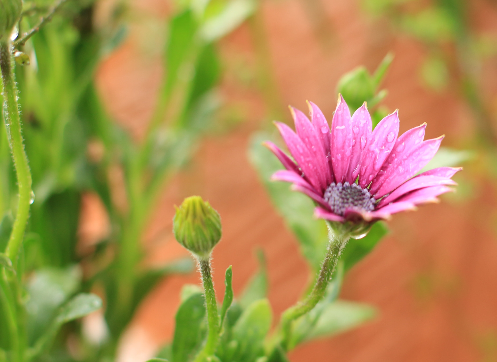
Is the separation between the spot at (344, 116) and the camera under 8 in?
yes

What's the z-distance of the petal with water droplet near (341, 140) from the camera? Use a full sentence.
The estimated depth of the petal with water droplet near (341, 140) from the camera is 5.8 in.

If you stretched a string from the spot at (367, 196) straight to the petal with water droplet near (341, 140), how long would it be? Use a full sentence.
Measured in 3D, the distance from the spot at (367, 196) to the petal with water droplet near (341, 140) is 0.6 in.

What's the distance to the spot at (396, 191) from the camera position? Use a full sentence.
Along the camera's viewing axis, the spot at (396, 191) is 5.6 in out.

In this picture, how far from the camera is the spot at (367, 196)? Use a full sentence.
The estimated depth of the spot at (367, 196) from the camera is 6.1 in.

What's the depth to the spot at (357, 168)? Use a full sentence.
The distance between the lens and the spot at (357, 168) is 6.0 in.

